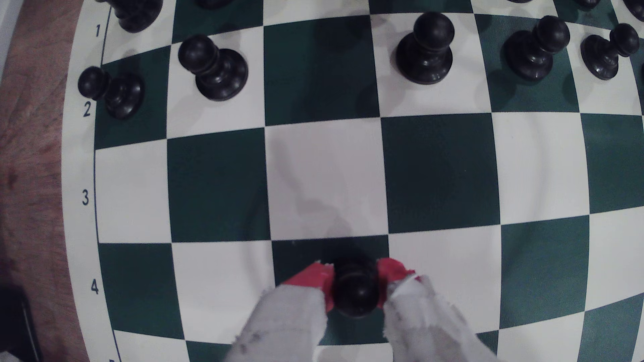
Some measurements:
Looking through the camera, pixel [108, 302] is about 13.8 centimetres away.
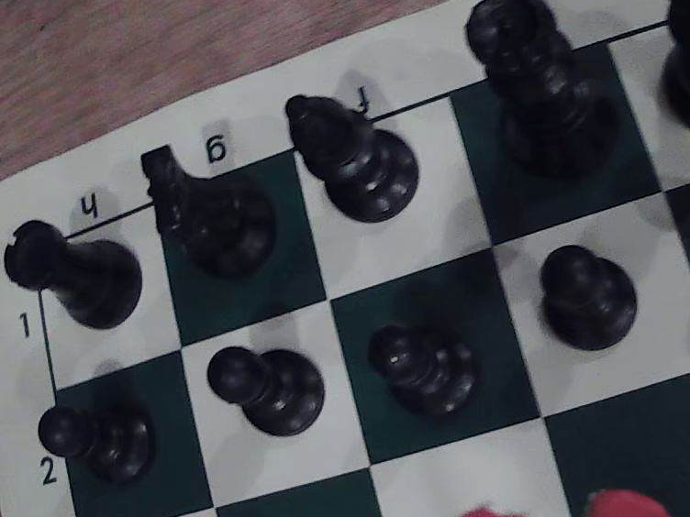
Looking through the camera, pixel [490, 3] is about 19.5 centimetres away.
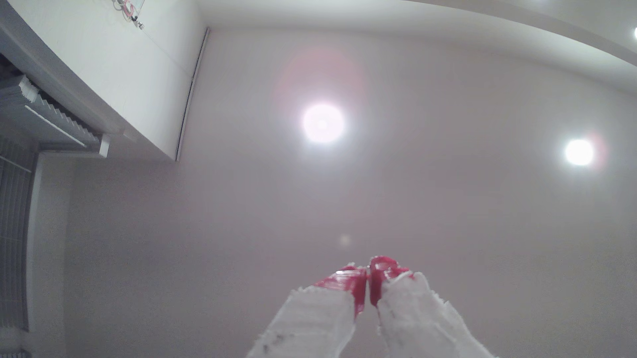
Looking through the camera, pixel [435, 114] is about 95.0 centimetres away.
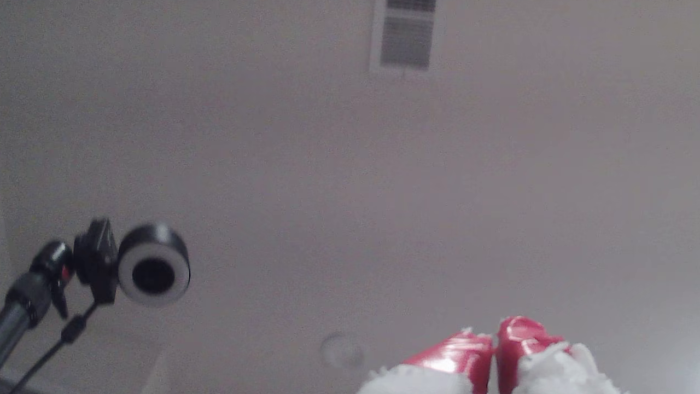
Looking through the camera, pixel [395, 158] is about 104.7 centimetres away.
